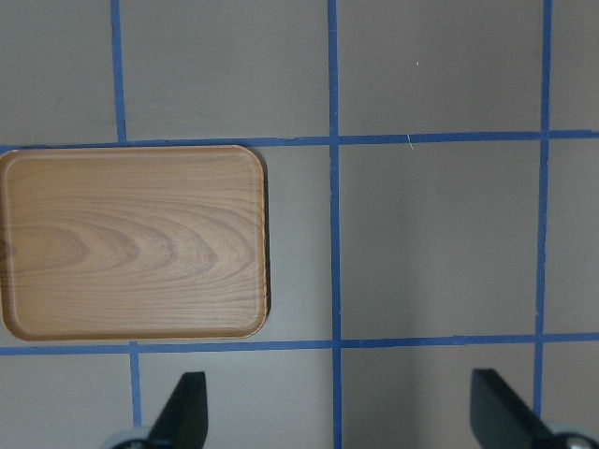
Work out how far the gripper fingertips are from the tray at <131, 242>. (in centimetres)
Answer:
40.8 centimeters
